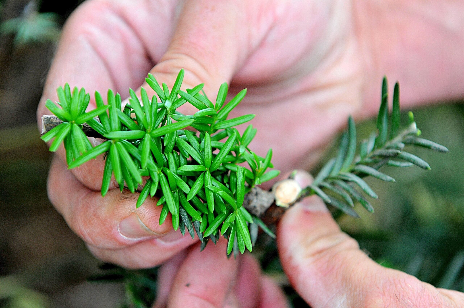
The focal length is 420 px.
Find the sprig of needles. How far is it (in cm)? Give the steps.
Location: (217, 156)
Endpoints: (44, 139), (428, 167)
Size in pixels = √((428 − 44)² + (167 − 139)²) = 385 px
Real size ≈ 11.8 cm
Distance = focal length × real size / size in pixels = 420 × 11.8 / 385 = 12.9 cm
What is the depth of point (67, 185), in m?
0.186
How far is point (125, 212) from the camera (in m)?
0.157
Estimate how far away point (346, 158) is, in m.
0.175
